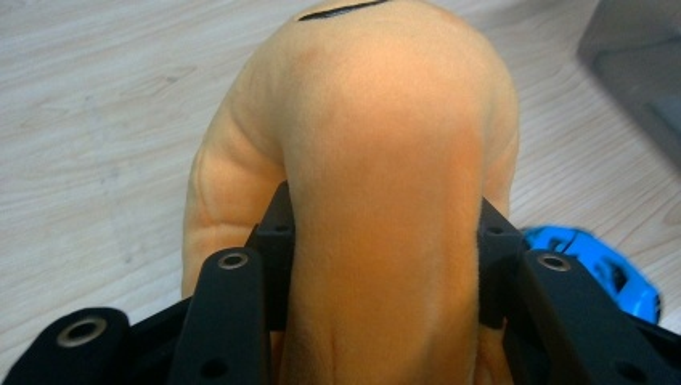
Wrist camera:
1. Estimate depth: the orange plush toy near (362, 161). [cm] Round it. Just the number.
7
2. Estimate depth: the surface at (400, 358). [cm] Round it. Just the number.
7
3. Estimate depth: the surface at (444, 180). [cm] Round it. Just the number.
8
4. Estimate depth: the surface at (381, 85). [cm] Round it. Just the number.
8
